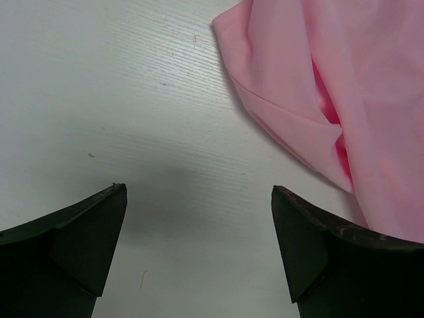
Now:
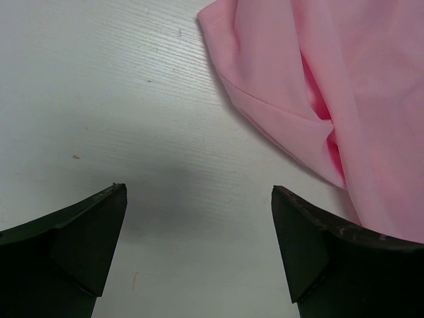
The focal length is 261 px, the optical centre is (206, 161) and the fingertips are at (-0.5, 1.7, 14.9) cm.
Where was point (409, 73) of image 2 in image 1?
[417, 81]
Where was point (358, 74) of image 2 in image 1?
[367, 81]
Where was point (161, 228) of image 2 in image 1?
[167, 230]
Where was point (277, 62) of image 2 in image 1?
[289, 67]
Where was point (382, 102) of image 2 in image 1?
[390, 108]
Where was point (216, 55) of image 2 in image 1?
[229, 60]
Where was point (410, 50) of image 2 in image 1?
[418, 59]
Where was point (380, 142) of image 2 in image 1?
[388, 147]
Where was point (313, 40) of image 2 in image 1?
[323, 47]
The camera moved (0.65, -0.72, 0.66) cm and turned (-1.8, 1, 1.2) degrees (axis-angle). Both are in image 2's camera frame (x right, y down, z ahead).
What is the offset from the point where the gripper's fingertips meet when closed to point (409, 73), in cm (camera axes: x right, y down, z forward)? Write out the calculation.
Same point in image 1: (417, 81)
Lens distortion: small
Corrected for the turn = (417, 81) rotated by (1.8, -1, -1.2) degrees = (410, 69)
Disparity in y = 69 - 73 = -4 px, too small to triangulate
Estimated depth ≈ 25.3 cm
Right of the camera ≈ 19.9 cm
Down from the camera ≈ -8.7 cm
Offset = (right, down, depth) - fingertips = (19.9, -8.7, 25.3) - (-0.5, 1.7, 14.9) = (20.4, -10.4, 10.4) cm
If I closed now, would that point be between the fingertips? no
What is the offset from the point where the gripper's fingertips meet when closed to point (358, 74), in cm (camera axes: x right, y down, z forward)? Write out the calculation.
Same point in image 1: (367, 81)
Lens distortion: small
Corrected for the turn = (367, 81) rotated by (1.8, -1, -1.2) degrees = (361, 70)
Disparity in y = 70 - 74 = -4 px, too small to triangulate
Estimated depth ≈ 25.3 cm
Right of the camera = (x - centre x) × depth / focal length = (358 - 206) × 25.3 / 261 = 14.7 cm
Down from the camera = (y - centre y) × depth / focal length = (74 - 161) × 25.3 / 261 = -8.4 cm
Offset = (right, down, depth) - fingertips = (14.7, -8.4, 25.3) - (-0.5, 1.7, 14.9) = (15.2, -10.1, 10.4) cm
If I closed now, would that point be between the fingertips? no
